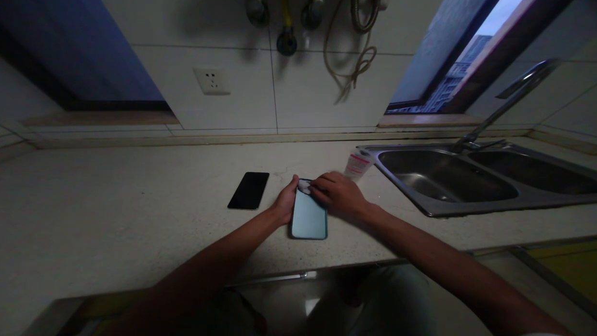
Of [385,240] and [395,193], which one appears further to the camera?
[395,193]

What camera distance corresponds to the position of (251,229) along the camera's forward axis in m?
0.262

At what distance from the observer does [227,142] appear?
25.82 inches

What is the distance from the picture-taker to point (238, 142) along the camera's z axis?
0.665 m

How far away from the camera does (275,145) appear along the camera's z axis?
660 mm

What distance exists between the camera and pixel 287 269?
251 millimetres

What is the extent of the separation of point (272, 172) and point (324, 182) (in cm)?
22.5

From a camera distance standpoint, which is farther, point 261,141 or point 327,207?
point 261,141

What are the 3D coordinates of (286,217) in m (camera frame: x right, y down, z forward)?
(-0.024, 0.132, 0.298)

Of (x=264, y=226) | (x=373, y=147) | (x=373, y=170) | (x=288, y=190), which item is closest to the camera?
(x=264, y=226)

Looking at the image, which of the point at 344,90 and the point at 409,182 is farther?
the point at 409,182

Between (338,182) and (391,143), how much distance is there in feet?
1.902

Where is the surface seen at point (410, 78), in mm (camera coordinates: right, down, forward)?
(597, -631, 823)

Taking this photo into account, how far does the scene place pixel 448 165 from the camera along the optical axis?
668mm

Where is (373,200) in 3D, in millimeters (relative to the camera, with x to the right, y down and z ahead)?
(195, 114, 393)

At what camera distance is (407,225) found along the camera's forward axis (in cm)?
27.6

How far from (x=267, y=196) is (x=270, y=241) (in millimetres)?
138

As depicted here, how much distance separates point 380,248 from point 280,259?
18.9 centimetres

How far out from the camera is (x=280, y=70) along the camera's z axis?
48.7cm

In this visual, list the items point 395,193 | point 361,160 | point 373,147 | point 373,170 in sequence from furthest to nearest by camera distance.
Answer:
point 373,147, point 373,170, point 395,193, point 361,160

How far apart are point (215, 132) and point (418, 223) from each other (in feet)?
2.508

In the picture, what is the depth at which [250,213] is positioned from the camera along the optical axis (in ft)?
1.129

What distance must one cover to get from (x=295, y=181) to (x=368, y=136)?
56.6 cm
